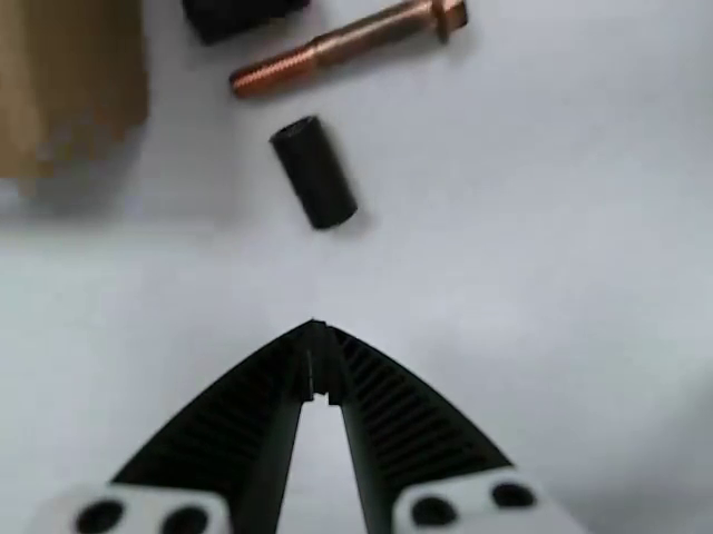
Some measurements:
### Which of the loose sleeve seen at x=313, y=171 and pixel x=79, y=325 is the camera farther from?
Pixel x=79, y=325

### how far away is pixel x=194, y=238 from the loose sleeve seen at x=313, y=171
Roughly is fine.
6 centimeters

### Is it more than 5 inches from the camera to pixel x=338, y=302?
Yes

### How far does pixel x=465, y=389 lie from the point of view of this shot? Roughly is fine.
22 centimeters

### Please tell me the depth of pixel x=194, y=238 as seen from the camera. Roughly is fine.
19 centimeters

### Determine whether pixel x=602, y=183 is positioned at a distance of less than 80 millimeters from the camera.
No

